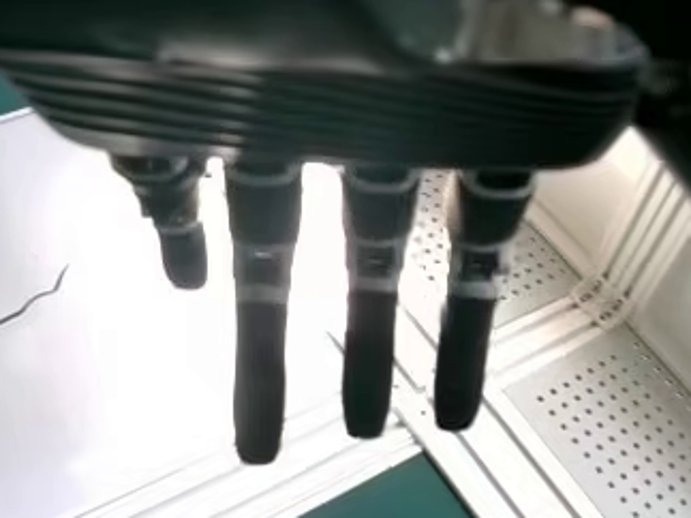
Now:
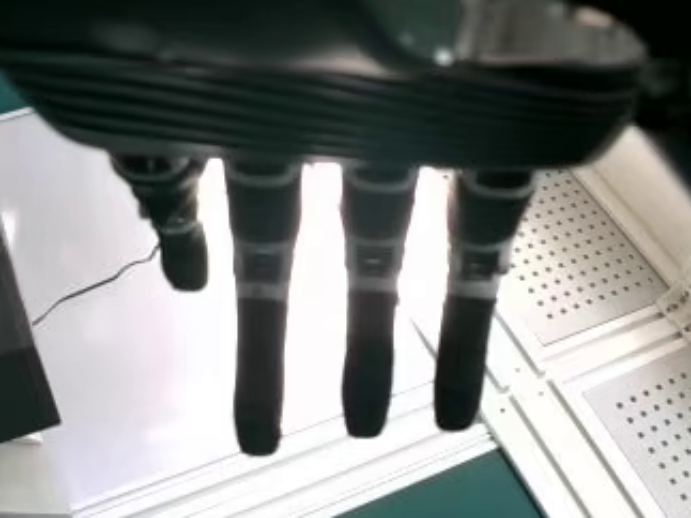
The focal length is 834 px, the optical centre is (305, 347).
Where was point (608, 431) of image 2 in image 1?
[532, 426]
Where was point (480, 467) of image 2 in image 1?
[406, 473]
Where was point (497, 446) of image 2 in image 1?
[421, 449]
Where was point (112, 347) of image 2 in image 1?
[27, 381]
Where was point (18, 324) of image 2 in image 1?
out of view
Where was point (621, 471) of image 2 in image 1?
[547, 465]
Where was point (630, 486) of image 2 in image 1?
[557, 479]
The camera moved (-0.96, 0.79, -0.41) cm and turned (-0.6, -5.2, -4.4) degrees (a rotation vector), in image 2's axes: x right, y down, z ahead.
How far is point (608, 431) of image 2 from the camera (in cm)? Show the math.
In image 1: (532, 426)
Lens distortion: too large to triangulate
Depth ~ 90.9 cm
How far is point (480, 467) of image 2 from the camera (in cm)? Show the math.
In image 1: (406, 473)
Lens distortion: small
Without the rotation = (406, 473) rotated by (0.6, 5.2, 4.4) degrees = (474, 476)
Disparity in y = 476 - 467 = 9 px, too small to triangulate
Depth ~ 86.4 cm
